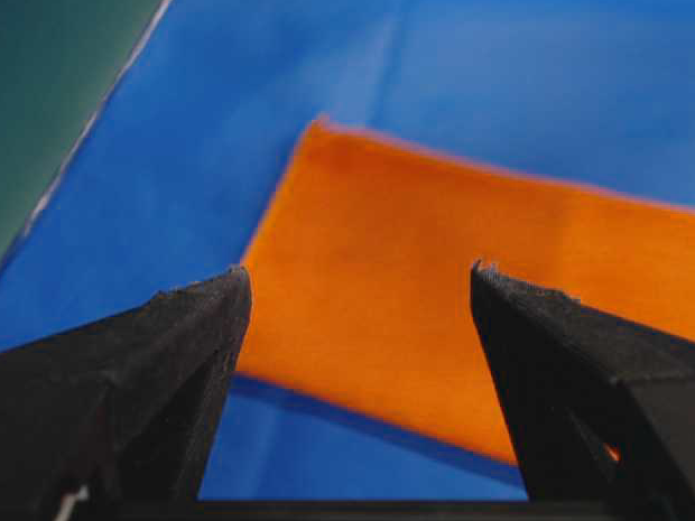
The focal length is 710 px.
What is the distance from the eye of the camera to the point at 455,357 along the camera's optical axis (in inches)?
12.28

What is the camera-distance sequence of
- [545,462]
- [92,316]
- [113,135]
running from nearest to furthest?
[545,462], [92,316], [113,135]

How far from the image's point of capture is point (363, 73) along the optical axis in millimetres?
416

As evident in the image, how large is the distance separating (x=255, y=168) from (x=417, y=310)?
0.405 feet

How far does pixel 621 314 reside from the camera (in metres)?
0.316

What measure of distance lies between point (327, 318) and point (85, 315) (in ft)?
0.389

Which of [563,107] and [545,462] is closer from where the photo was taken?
[545,462]

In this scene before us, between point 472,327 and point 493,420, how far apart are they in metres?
0.043

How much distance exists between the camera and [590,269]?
330 mm

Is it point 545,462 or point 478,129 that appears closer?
point 545,462

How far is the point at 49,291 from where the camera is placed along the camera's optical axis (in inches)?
13.87

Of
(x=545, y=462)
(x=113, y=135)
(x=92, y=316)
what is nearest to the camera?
(x=545, y=462)

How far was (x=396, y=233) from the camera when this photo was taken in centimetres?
35.0

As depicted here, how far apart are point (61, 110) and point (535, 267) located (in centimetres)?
28.4

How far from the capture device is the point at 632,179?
1.171 feet

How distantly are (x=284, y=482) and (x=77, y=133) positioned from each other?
0.240 m

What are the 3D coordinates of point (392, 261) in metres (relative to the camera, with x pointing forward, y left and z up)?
(0.342, -0.022, -0.001)

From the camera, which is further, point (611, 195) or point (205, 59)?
point (205, 59)

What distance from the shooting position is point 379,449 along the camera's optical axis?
0.970ft

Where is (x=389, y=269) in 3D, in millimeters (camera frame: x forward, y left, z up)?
(340, -20, -4)

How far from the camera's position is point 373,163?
0.376 meters

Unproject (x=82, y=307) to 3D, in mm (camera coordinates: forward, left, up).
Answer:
(345, 129, -23)

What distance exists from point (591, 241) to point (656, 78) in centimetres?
11.9
